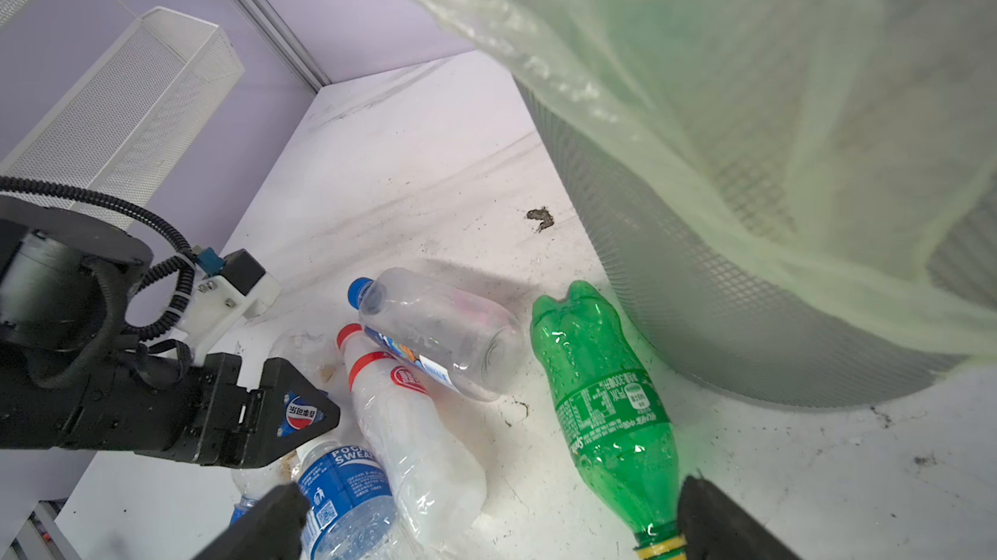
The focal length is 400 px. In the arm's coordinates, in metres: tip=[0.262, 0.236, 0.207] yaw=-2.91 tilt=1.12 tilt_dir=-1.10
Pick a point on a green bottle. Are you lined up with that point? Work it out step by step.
Green bottle: pixel (607, 410)
Going straight down, the gripper lands at: (625, 545)
Gap right in the picture ≈ 0.011 m (measured in the arm's xy plane; from this camera angle, the point appears left of the landing spot)
Gap up in the picture ≈ 0.056 m
Picture right, in the arm's axes = (cos(yaw), sin(yaw)) = (cos(-2.91), sin(-2.91)) = (-0.973, -0.230)
Picture up, in the arm's axes = (-sin(yaw), cos(yaw)) = (0.230, -0.973)
Move = gap right · picture right + gap up · picture up = 0.011 · (-0.973, -0.230) + 0.056 · (0.230, -0.973) = (0.002, -0.057) m
Target = tip + move = (0.262, 0.236) + (0.002, -0.057) = (0.264, 0.179) m
Length of the move = √(0.002² + (-0.057)²) = 0.057 m
Lined up (within 0.02 m)? 0.057 ≥ 0.02, so no
